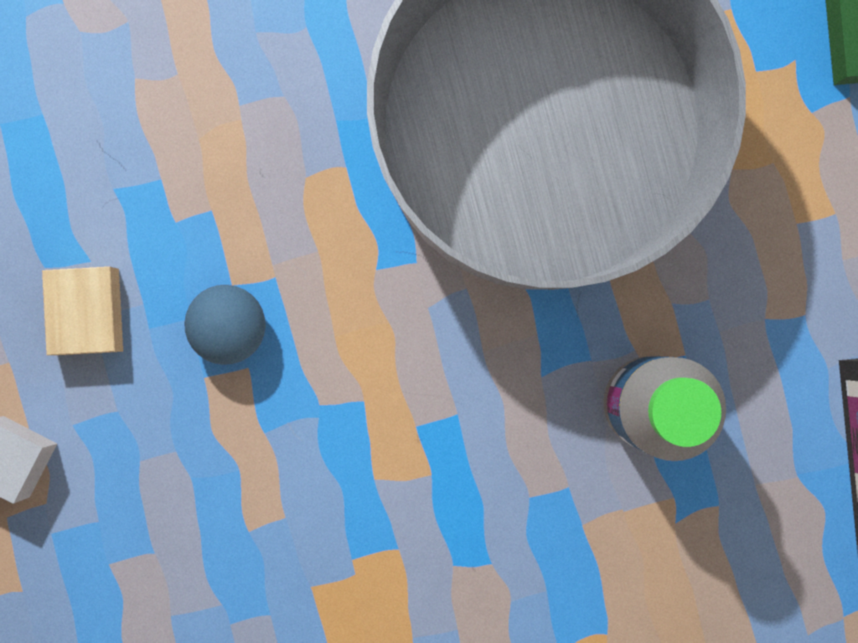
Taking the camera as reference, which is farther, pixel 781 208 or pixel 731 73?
pixel 781 208

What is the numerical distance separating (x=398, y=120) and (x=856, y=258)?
0.244m

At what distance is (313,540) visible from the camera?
774mm

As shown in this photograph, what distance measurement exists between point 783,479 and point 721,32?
0.232 m

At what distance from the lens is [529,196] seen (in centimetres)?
77.2

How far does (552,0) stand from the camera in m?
0.774

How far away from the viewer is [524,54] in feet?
2.537

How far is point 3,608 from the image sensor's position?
773 mm

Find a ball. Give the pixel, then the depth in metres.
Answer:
(224, 324), 0.736 metres

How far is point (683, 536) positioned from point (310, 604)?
19.2 centimetres

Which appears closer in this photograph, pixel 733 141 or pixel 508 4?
pixel 733 141

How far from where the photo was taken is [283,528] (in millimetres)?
774

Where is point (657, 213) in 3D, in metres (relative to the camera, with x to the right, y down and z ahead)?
(0.116, -0.055, 0.772)

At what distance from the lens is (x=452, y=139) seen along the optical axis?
773 mm

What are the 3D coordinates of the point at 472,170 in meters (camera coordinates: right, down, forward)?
(0.022, -0.077, 0.772)

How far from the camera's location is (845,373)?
2.240 feet

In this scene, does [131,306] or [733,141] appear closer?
[733,141]

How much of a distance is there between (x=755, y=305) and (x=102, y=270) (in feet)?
1.078
